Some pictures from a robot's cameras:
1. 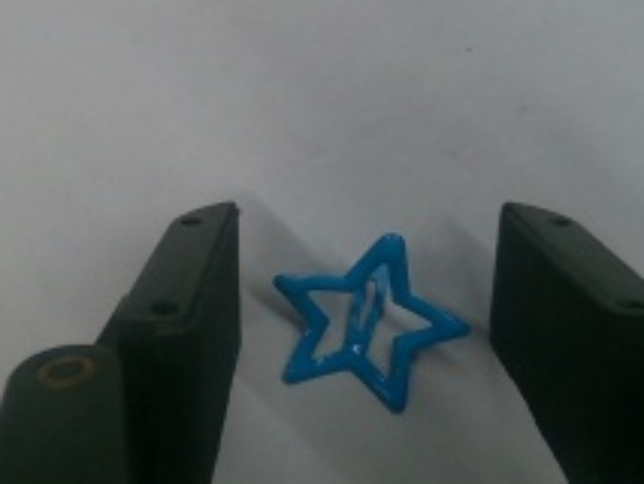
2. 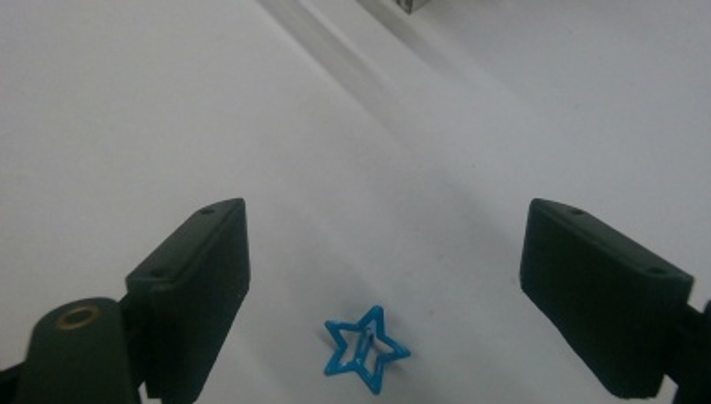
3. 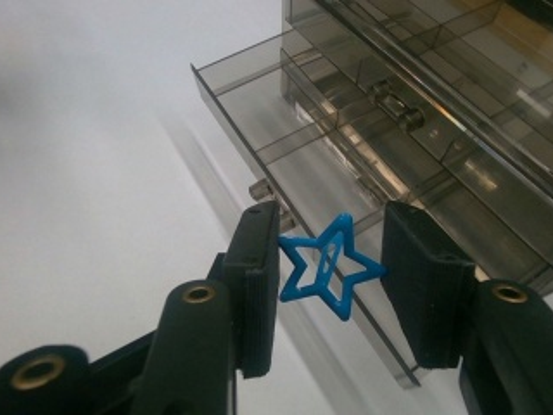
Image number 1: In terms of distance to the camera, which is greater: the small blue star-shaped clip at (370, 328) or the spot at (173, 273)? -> small blue star-shaped clip at (370, 328)
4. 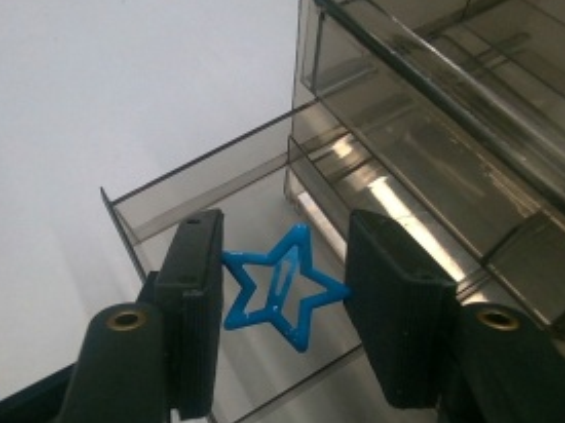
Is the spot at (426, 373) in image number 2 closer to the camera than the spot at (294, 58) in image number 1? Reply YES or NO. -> NO.
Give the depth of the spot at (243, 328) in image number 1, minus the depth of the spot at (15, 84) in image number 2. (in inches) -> -2.3
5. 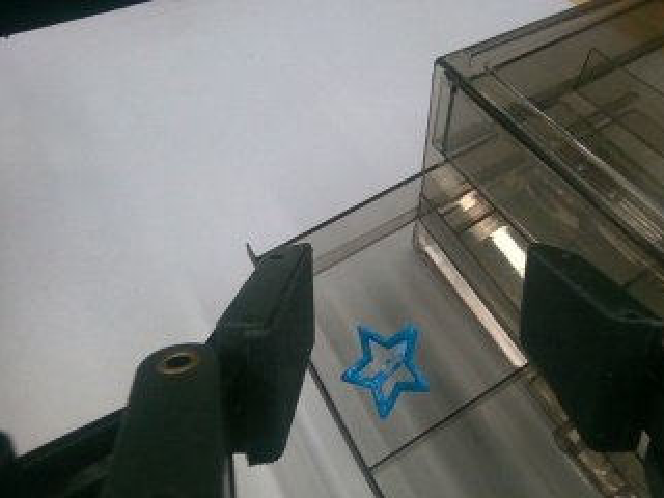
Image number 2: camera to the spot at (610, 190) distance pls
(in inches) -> 7.1
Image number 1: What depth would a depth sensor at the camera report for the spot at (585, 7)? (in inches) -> 4.8
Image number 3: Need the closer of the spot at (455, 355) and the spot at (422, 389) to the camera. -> spot at (455, 355)
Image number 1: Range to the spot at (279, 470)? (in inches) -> 4.5
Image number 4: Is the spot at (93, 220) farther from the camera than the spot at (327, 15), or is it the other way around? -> spot at (93, 220)
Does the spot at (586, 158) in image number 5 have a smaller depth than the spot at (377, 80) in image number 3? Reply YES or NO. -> YES.
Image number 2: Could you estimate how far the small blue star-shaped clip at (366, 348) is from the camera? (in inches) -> 5.8
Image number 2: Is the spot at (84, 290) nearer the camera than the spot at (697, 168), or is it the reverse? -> spot at (84, 290)
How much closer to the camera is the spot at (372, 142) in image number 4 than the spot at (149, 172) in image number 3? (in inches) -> 5.9
